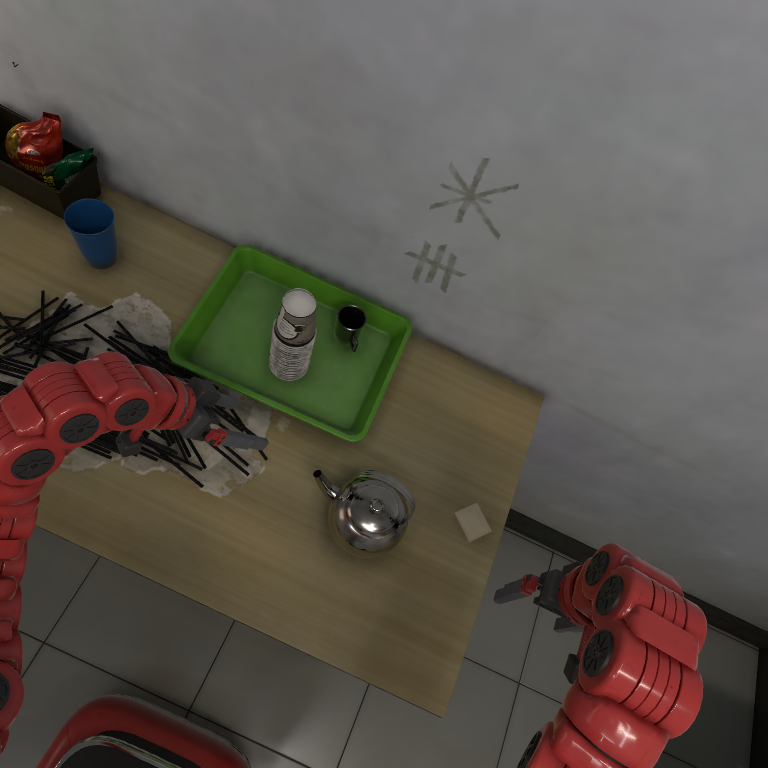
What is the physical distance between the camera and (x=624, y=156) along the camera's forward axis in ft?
2.546

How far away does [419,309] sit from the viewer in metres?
1.200

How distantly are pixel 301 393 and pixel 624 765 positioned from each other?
2.629ft

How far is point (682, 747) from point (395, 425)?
55.62 inches

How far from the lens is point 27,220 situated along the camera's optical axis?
3.892ft

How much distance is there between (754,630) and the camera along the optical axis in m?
1.840

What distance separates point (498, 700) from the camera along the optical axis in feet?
5.597

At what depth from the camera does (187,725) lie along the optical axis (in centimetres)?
139.7

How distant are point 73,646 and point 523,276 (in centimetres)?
142.3

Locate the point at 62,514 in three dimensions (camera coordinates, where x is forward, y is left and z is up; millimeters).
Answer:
(975, 515, -209)

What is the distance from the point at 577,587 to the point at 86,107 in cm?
112.0

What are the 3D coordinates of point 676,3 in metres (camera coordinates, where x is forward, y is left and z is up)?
(0.620, -0.298, 0.387)

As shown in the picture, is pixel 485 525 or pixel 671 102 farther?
pixel 485 525

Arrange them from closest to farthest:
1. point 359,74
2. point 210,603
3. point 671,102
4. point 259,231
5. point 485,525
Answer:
point 671,102, point 359,74, point 210,603, point 485,525, point 259,231

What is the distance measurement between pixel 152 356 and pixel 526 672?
1.370 metres

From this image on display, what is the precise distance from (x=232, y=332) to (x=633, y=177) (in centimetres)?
74.6

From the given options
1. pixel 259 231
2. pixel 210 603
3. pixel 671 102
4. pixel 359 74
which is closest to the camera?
pixel 671 102

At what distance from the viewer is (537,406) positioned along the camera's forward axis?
1.258m

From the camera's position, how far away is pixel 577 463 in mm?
1451

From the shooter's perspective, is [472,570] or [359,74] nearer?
[359,74]

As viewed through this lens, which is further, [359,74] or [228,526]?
[228,526]

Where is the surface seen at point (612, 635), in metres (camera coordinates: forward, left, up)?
(0.524, -0.197, -0.216)

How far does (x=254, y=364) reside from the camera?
3.795 feet
